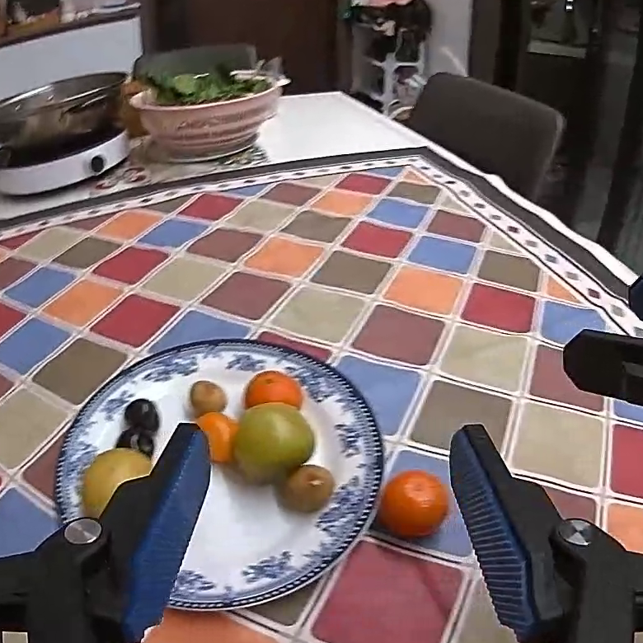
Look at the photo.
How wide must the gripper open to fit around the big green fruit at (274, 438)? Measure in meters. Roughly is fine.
Maybe 0.05 meters.
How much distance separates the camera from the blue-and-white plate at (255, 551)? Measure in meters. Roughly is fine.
Approximately 0.26 meters.
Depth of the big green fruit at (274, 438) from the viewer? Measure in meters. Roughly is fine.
Roughly 0.28 meters from the viewpoint.
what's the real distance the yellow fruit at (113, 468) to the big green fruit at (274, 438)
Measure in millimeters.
Around 95 millimeters, point to point.
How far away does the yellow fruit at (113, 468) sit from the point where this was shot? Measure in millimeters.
256 millimeters or so.
